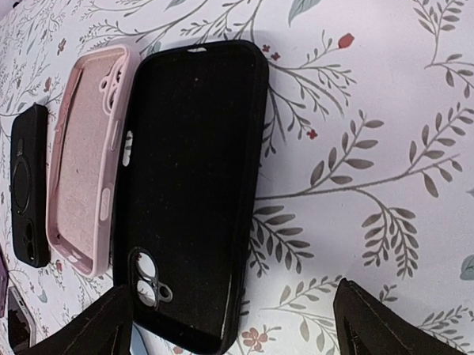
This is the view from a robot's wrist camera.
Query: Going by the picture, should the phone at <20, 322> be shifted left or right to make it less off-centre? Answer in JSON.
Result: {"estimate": "right"}
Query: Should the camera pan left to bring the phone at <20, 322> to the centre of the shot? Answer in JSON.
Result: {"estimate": "yes"}
